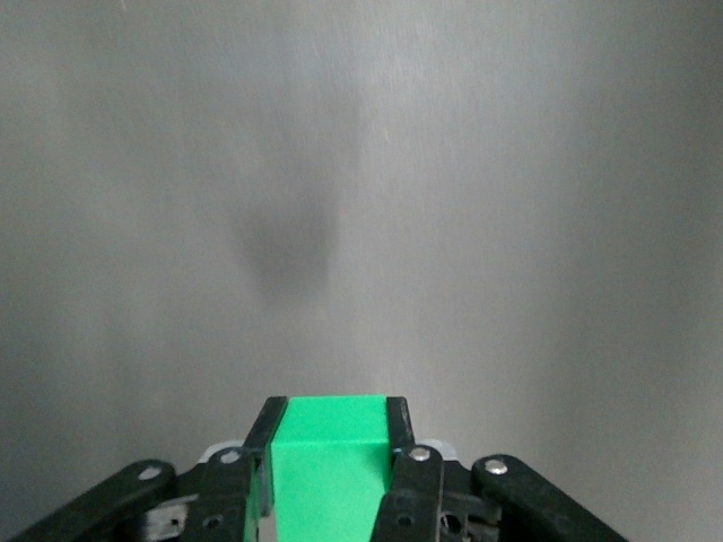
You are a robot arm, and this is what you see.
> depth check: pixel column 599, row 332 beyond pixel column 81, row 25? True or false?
True.
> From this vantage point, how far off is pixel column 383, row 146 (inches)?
9.1in.
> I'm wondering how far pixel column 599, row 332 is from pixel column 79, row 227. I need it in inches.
11.8in.
